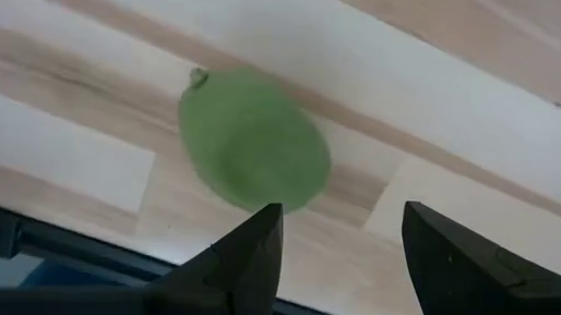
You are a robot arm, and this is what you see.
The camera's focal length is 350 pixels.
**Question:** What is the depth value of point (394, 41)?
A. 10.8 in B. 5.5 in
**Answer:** B.

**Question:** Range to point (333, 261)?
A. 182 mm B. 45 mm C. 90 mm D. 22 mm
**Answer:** A.

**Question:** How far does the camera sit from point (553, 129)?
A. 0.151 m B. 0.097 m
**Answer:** A.

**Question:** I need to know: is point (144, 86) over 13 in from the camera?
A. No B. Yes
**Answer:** A.

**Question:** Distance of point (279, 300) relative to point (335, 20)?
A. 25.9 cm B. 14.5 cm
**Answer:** B.

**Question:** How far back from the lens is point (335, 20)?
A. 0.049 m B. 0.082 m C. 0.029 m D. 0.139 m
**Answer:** D.

